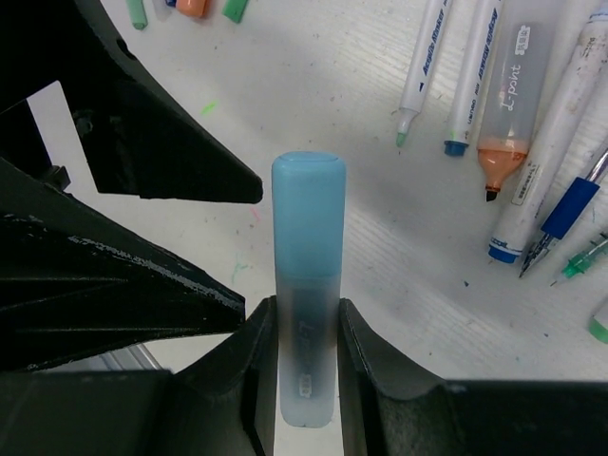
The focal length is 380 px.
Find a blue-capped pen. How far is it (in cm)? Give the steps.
Location: (583, 189)
Opposite edges: (557, 203), (577, 217)
Size in the image = √((577 − 557)² + (217 − 203)²) = 24 px
Actual size ≈ 1.1 cm
Depth = focal length × actual size / size in the image = 380 × 1.1 / 24 = 17.4 cm
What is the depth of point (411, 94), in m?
0.205
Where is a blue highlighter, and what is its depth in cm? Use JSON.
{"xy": [309, 180], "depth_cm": 11.4}
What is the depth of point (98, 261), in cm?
9.5
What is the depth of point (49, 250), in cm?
9.1
